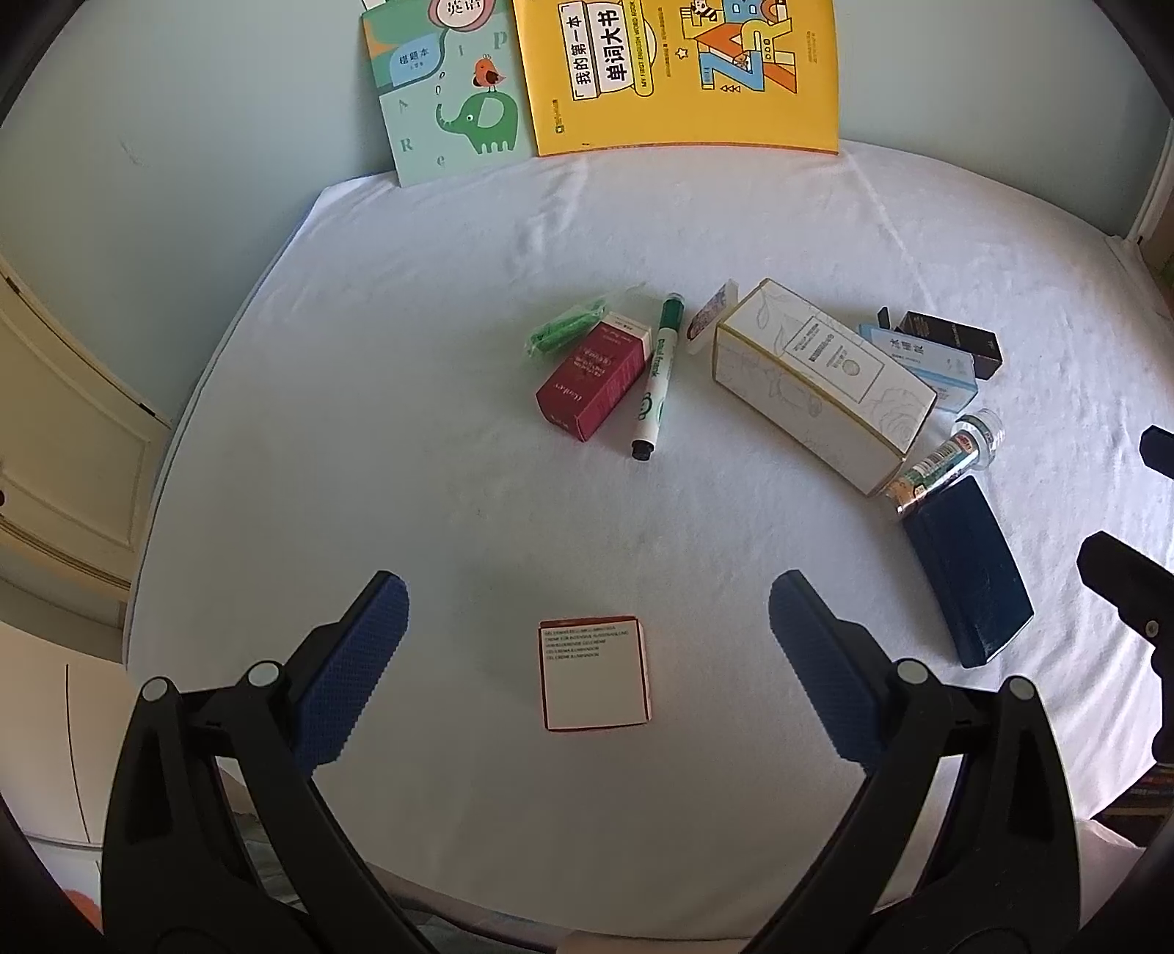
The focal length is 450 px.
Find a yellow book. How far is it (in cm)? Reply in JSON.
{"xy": [670, 87], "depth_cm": 33.6}
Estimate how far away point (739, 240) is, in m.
0.308
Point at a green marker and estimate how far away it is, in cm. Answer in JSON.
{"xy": [674, 306], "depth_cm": 28.8}
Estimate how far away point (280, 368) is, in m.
0.351
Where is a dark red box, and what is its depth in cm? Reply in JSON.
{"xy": [609, 359], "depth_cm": 26.0}
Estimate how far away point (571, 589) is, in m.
0.245
